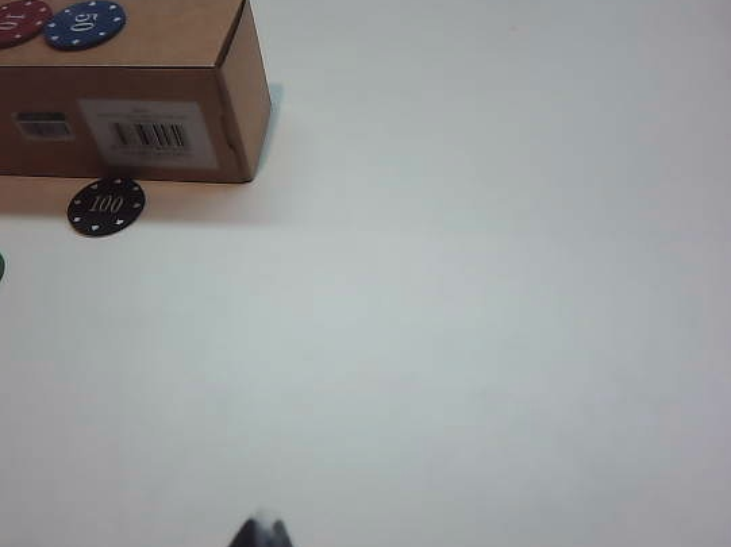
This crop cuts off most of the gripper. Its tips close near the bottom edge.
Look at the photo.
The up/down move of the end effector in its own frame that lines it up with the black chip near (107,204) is 48 mm down.
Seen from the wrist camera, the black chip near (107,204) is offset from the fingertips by 105 mm left.
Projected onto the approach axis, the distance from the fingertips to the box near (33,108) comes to 232 mm.
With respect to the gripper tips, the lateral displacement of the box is 134 mm left.
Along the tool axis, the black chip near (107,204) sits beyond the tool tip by 224 mm.
